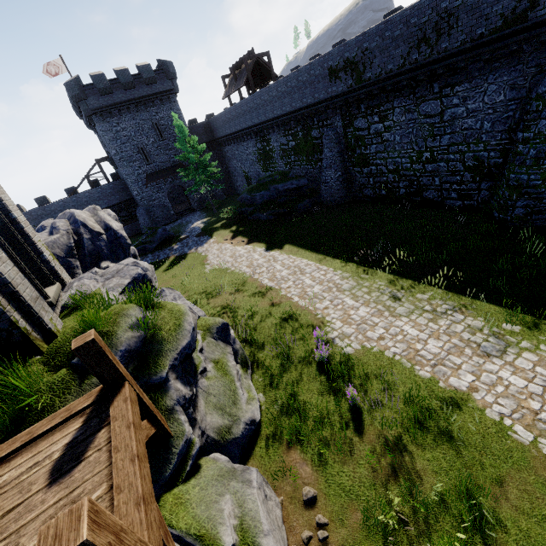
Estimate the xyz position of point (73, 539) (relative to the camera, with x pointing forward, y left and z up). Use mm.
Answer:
(1905, 1390, -1861)

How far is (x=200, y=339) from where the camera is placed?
344 inches

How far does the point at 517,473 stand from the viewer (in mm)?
5293

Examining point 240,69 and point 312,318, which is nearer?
point 312,318

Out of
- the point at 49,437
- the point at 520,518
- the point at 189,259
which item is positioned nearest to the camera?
the point at 49,437

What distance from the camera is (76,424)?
438 cm

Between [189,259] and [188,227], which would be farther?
[188,227]

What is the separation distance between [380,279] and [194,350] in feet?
28.2

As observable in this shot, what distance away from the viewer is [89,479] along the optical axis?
11.4 ft

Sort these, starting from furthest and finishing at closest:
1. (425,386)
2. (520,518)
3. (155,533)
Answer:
(425,386) > (520,518) > (155,533)

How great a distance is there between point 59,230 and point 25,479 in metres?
10.8

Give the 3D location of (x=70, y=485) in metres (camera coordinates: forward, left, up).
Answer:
(3.50, 2.60, -2.72)

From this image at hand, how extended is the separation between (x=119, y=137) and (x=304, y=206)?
24.7 metres

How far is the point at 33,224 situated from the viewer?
32594 mm

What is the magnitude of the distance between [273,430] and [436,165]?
56.1ft

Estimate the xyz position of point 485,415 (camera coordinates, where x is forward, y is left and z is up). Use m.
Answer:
(6.30, -4.89, -3.30)

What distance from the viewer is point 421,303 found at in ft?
33.2

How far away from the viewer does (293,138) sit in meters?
25.9

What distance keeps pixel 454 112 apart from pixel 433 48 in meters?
3.21

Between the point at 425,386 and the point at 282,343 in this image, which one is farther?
the point at 282,343

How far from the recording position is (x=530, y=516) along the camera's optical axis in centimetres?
478

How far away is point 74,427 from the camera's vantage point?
171 inches

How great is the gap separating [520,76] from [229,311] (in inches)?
642
